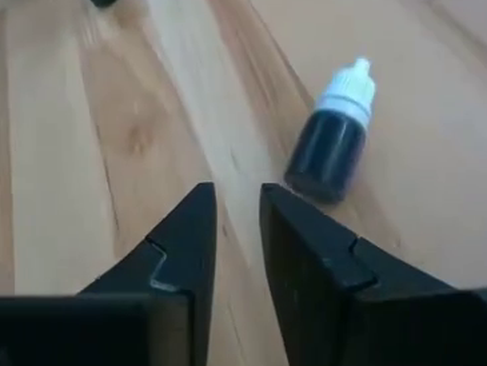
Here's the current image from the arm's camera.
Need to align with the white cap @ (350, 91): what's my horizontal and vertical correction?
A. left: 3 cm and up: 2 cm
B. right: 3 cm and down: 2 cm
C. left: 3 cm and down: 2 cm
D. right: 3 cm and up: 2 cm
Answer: D. right: 3 cm and up: 2 cm
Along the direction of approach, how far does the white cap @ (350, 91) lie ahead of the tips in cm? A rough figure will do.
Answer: 4 cm
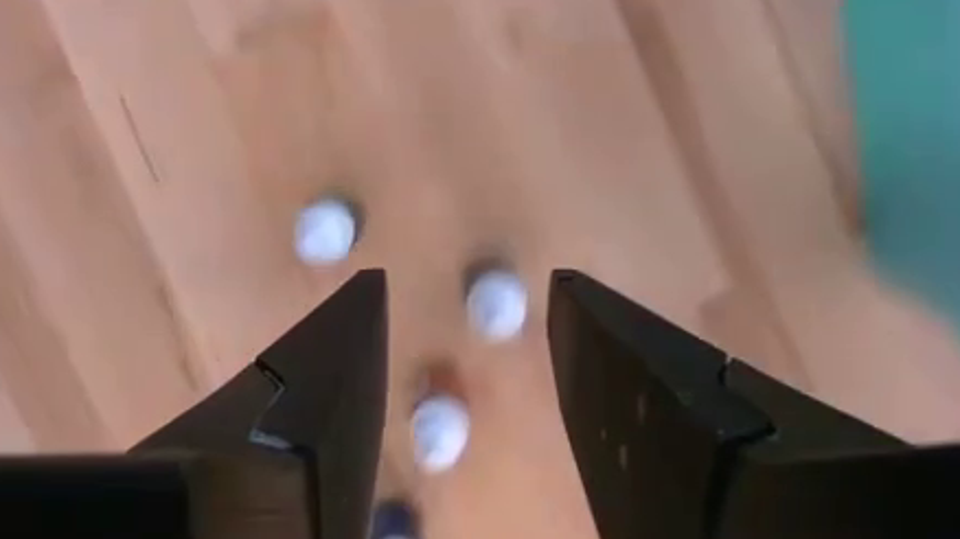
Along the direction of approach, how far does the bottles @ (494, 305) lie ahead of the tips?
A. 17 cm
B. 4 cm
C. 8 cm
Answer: C. 8 cm
